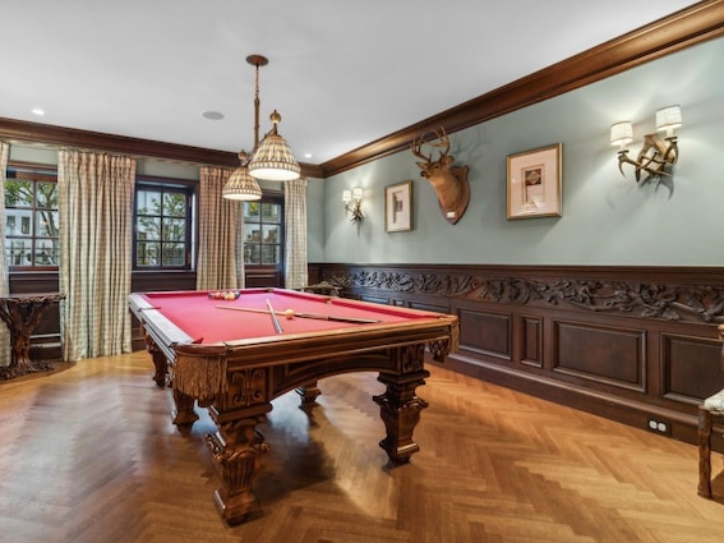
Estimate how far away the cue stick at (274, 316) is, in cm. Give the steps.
Edges: (267, 298), (280, 334)
Real size ≈ 23.2 cm
Size in the image = √((280 - 267)² + (334 - 298)²) = 38 px
Focal length ≈ 390 px
Distance = focal length · real size / size in the image = 390 · 23.2 / 38 = 238.1 cm
